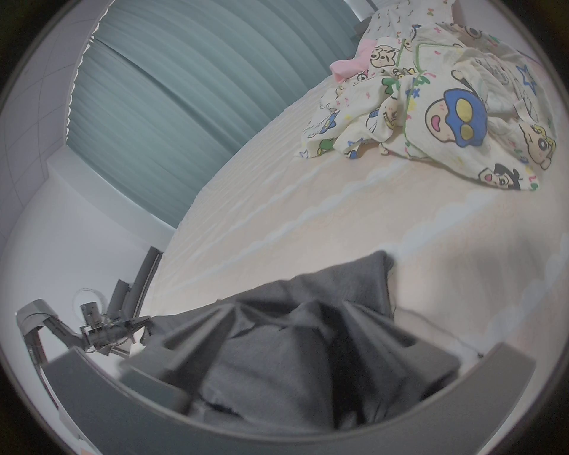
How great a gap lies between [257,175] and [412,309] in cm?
39.2

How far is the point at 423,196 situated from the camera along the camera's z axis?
0.310ft

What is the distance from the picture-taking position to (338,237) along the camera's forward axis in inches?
5.19

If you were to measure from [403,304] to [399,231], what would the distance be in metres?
0.052

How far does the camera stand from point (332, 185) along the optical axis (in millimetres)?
173

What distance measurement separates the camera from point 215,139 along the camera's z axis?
1.271 metres

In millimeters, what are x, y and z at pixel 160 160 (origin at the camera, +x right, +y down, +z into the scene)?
(-1391, -760, 1345)

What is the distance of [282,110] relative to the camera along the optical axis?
43.84 inches

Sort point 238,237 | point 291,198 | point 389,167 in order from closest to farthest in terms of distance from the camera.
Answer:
point 389,167
point 291,198
point 238,237

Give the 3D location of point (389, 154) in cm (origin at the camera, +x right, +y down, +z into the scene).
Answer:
(11.4, -7.9, 13.6)

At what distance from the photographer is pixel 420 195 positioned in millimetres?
97

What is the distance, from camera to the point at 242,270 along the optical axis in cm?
20.0

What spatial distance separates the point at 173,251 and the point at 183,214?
5.174 ft

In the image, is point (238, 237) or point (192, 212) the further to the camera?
point (192, 212)

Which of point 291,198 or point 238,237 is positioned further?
point 238,237

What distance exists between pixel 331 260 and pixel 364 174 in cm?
9.9

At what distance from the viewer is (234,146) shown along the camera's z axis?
4.389 feet

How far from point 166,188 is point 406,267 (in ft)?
7.443

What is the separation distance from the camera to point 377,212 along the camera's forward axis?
11.8 centimetres

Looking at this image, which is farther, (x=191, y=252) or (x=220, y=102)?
(x=220, y=102)

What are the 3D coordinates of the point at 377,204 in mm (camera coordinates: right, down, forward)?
(82, -21, 122)

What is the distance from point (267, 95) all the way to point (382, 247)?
1447mm

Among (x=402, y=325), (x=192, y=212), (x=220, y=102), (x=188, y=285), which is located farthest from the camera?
(x=220, y=102)
